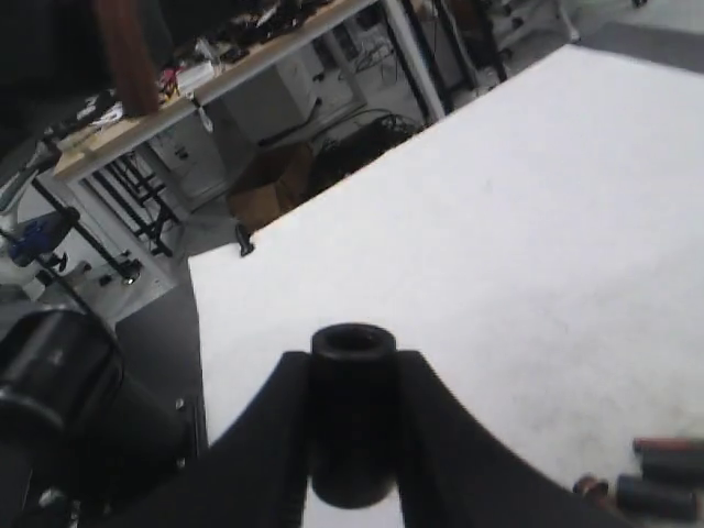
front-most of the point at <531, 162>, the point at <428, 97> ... the point at <531, 162>
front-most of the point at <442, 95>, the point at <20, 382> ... the point at <20, 382>
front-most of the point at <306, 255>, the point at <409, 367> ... the point at <409, 367>
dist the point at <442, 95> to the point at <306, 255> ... 63.6 inches
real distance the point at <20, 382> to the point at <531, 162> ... 19.4 inches
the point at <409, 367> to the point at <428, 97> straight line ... 76.5 inches
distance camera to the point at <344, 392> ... 4.0 inches
